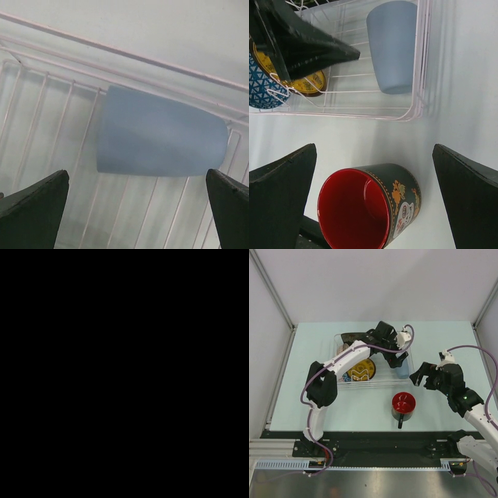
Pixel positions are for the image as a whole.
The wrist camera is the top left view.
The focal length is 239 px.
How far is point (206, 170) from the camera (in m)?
0.208
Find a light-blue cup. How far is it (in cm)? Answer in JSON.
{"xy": [159, 140], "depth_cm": 19.1}
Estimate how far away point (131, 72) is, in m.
0.275
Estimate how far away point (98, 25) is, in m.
0.272
